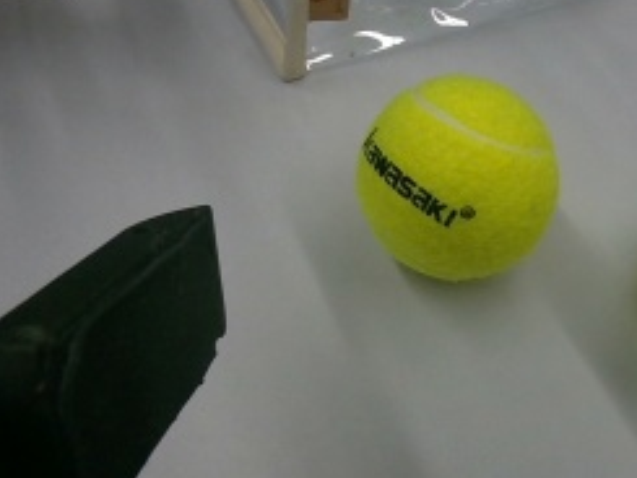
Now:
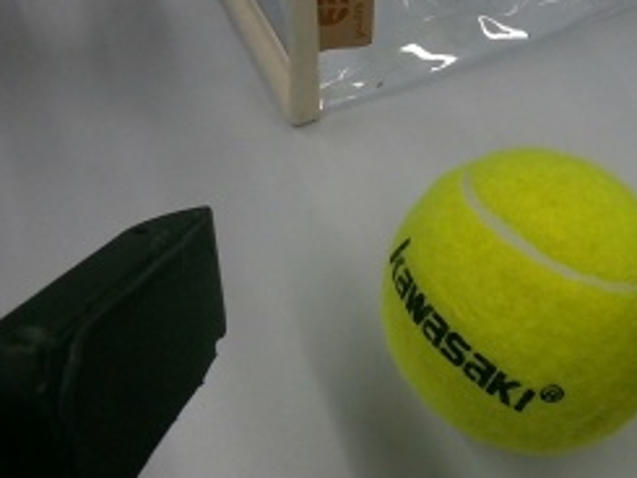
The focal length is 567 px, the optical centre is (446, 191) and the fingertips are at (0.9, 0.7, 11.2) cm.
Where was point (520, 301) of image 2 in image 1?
[448, 151]
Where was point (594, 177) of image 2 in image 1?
[498, 88]
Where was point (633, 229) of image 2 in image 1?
[522, 117]
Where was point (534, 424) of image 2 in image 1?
[456, 236]
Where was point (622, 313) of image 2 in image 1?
[512, 162]
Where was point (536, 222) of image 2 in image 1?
[459, 107]
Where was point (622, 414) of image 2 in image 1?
[515, 233]
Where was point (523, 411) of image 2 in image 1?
[450, 227]
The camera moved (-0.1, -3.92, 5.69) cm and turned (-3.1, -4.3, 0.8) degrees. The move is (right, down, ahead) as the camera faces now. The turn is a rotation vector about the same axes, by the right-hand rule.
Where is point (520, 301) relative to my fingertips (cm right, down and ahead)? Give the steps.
In image 1: (448, 151)
Lens distortion: small
With the camera's turn undone = (448, 151) rotated by (3.1, 4.3, -0.8) degrees = (490, 120)
Shift in y = 120 - 301 = -181 px
Pixels from centre = 120 - 191 = -71 px
Depth = (focal length * move down - pixels from centre * move ahead) / shift = (567 * (-3.92) - (-71) * 5.69) / (-181) = (-2222.64 - (-403.99)) / (-181) = -1818.65 / (-181) = 10.0 cm
Right of the camera = (x - centre x) * depth / focal length = (520 - 446) * 10.0 / 567 = 1.3 cm
Down from the camera = (y - centre y) * depth / focal length = (301 - 191) * 10.0 / 567 = 1.9 cm
From the fingertips = (right, down, depth) - fingertips = (1.3, 1.9, 10.0) - (0.9, 0.7, 11.2) = (0.4, 1.2, -1.2) cm
Between the fingers? yes
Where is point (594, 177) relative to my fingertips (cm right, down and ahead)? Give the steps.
In image 1: (498, 88)
Lens distortion: small
With the camera's turn undone = (498, 88) rotated by (3.1, 4.3, -0.8) degrees = (540, 54)
Shift in y = 54 - 177 = -123 px
Pixels from centre = 54 - 191 = -137 px
Depth = (focal length * move down - pixels from centre * move ahead) / shift = (567 * (-3.92) - (-137) * 5.69) / (-123) = (-2222.64 - (-779.53)) / (-123) = -1443.11 / (-123) = 11.7 cm
Right of the camera = (x - centre x) * depth / focal length = (594 - 446) * 11.7 / 567 = 3.1 cm
Down from the camera = (y - centre y) * depth / focal length = (177 - 191) * 11.7 / 567 = -0.3 cm
From the fingertips = (right, down, depth) - fingertips = (3.1, -0.3, 11.7) - (0.9, 0.7, 11.2) = (2.2, -1.0, 0.5) cm
Between the fingers? maybe
